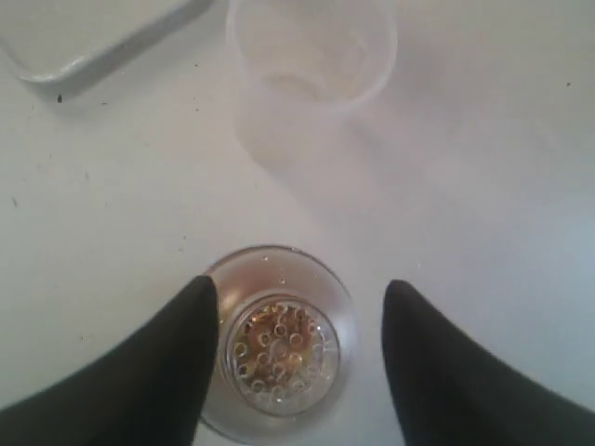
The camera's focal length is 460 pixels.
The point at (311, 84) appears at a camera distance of 39 cm.
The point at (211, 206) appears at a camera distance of 36 cm.
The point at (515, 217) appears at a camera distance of 40 cm.
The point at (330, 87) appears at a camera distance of 39 cm.
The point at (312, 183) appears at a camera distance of 37 cm.
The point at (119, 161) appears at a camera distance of 35 cm.
